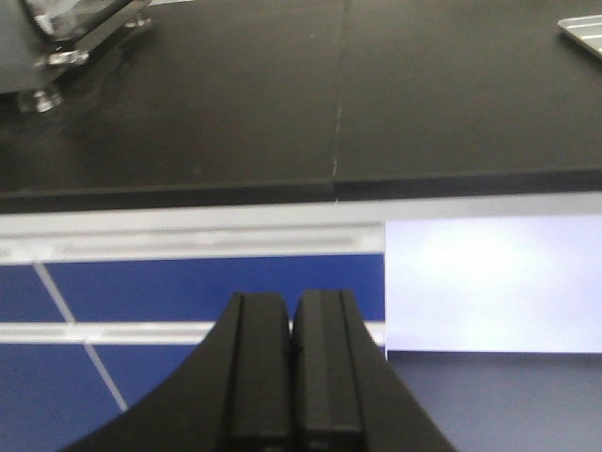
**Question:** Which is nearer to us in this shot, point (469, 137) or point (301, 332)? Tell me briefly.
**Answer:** It's point (301, 332).

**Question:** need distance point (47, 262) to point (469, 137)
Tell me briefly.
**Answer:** 47.3cm

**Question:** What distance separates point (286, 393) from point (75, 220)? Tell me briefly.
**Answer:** Roughly 44.2cm.

